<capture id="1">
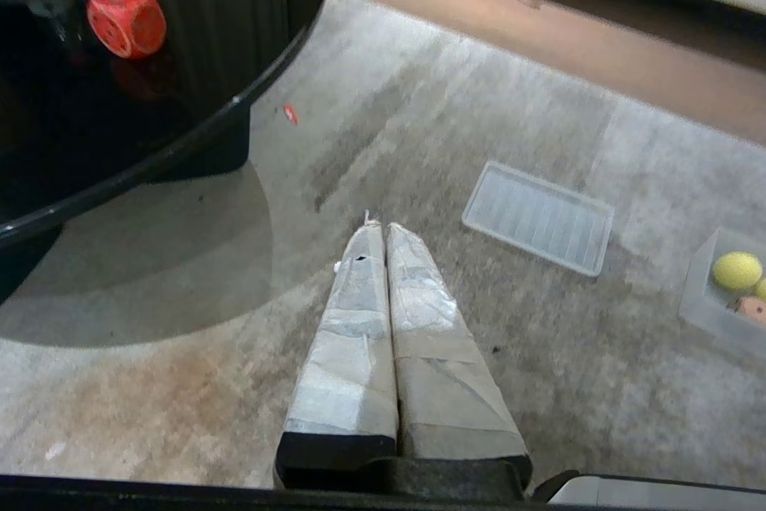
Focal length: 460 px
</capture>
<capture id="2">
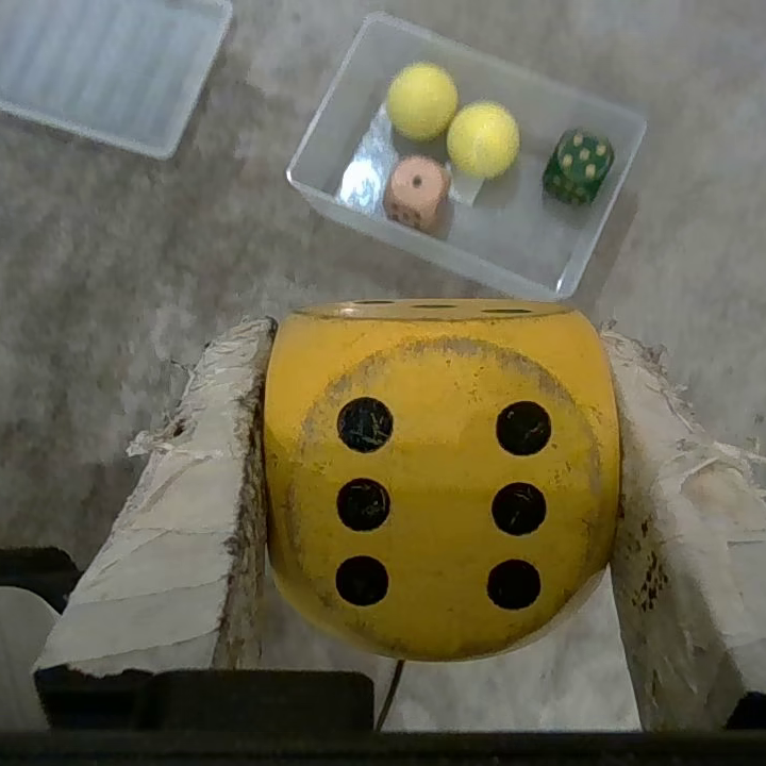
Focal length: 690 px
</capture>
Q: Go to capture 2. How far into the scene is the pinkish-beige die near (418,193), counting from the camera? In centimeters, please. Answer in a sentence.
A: It's about 60.5 centimeters away.
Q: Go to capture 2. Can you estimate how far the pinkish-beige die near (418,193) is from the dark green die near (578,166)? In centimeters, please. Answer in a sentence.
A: It comes to 14.2 centimeters.
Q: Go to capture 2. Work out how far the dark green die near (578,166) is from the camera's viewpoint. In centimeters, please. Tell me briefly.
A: About 59.8 centimeters.
